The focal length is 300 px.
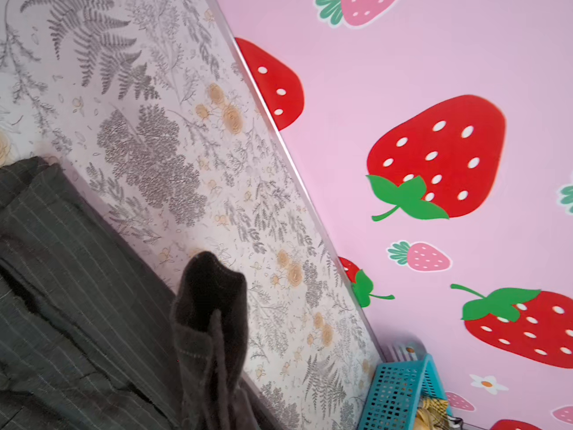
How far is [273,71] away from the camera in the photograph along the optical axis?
0.497 metres

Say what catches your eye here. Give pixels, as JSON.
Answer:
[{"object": "teal mesh basket", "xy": [388, 408]}]

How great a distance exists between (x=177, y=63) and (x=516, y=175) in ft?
1.519

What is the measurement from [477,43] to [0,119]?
496mm

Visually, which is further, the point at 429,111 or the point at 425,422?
the point at 425,422

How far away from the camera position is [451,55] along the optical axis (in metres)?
0.411

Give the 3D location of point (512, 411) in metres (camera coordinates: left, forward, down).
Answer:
(-0.477, 0.732, 0.402)

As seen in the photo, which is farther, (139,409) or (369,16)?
(369,16)

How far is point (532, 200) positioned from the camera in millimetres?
472

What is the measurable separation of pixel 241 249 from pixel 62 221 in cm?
23.9

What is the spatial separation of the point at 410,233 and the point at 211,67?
1.379 ft

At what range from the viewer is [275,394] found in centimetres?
45.2

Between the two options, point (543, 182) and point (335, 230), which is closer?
point (543, 182)

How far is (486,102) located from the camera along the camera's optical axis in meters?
0.426

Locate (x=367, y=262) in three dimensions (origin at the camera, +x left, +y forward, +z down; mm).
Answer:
(-158, 654, 95)

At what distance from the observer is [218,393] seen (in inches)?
3.21

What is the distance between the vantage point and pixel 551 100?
15.91 inches

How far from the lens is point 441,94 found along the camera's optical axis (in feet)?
1.436
